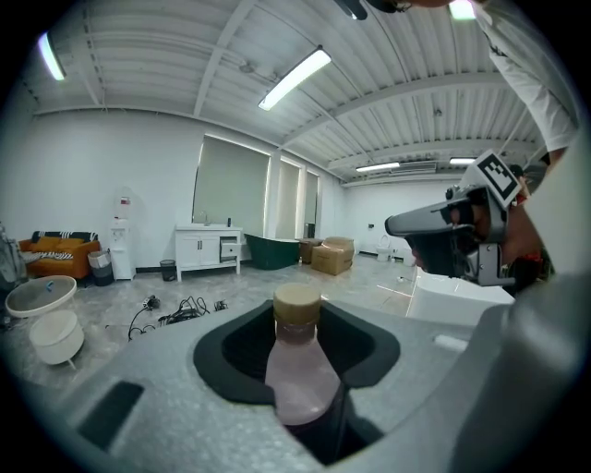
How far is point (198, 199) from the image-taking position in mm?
2214

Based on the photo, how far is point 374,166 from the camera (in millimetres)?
3173

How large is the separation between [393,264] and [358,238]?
1.755m

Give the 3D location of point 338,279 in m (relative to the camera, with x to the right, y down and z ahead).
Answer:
(0.762, 0.820, 2.385)

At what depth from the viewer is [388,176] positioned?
3.846 metres

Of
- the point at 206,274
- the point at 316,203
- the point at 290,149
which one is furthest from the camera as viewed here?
the point at 316,203

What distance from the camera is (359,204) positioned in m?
4.902

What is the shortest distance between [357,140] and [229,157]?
285.7cm

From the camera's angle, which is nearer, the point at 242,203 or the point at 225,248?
the point at 225,248

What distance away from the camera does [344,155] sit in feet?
11.574

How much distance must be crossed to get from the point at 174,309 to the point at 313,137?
385.1 cm

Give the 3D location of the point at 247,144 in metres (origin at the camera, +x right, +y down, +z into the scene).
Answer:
(-1.086, -1.985, 2.688)

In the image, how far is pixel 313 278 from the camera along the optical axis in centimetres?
237.7

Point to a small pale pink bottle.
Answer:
(297, 370)

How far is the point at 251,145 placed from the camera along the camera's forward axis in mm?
2757

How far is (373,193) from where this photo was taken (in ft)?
14.788

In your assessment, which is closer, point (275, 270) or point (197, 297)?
point (197, 297)

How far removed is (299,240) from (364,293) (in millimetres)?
1829
